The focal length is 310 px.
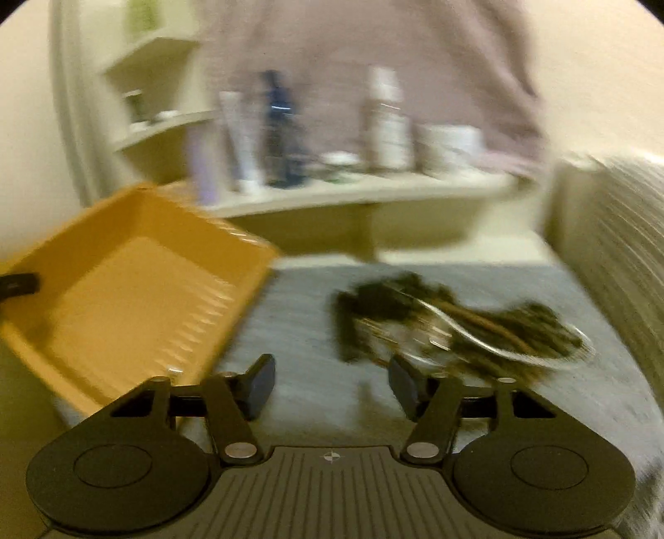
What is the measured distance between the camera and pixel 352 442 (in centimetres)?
17.6

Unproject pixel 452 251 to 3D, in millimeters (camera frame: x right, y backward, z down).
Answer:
(154, -377, -41)

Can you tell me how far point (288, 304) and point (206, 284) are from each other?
109 mm

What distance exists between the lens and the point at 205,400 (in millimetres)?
74

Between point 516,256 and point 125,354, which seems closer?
point 125,354

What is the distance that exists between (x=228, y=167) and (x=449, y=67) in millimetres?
320

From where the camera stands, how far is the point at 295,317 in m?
0.302

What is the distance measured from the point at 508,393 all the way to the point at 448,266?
27.3cm

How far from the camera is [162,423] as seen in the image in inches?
2.34

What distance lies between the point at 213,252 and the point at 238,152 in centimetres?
12.7

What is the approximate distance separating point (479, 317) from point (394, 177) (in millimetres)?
191

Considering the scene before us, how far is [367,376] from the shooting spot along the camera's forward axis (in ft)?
0.726

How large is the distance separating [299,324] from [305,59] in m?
0.317

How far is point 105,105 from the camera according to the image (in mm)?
292

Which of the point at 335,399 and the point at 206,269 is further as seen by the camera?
the point at 206,269

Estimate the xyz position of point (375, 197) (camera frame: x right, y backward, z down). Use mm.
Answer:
(44, -312, -89)

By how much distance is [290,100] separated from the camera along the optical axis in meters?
0.339

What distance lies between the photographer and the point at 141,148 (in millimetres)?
370

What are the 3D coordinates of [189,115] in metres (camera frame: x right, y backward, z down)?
(-0.192, -0.334, -0.223)

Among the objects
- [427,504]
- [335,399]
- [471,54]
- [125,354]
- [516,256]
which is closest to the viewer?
[427,504]

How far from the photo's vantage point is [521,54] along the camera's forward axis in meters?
0.246

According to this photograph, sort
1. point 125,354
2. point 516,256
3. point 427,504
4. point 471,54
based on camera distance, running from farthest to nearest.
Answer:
point 516,256 → point 471,54 → point 125,354 → point 427,504

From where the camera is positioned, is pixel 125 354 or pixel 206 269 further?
pixel 206 269
